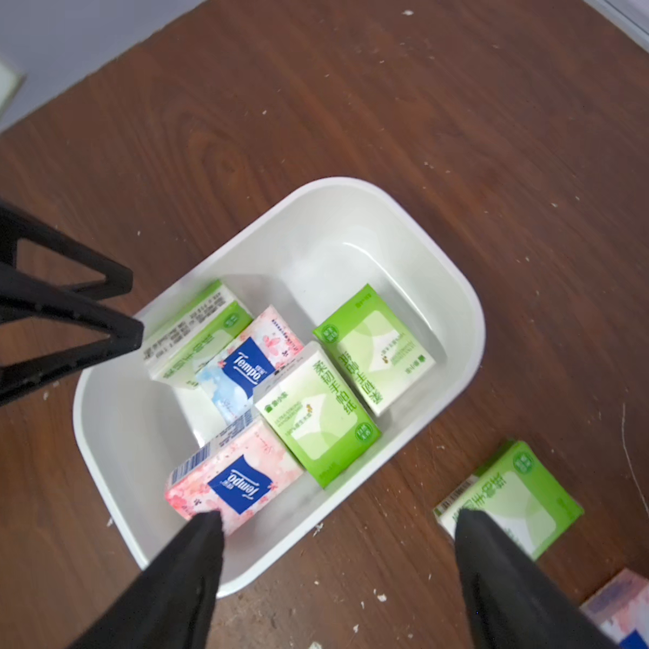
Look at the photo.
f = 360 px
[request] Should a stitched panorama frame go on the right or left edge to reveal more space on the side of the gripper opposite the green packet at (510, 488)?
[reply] left
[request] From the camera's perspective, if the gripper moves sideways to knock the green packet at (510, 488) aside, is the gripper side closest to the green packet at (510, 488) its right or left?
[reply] right
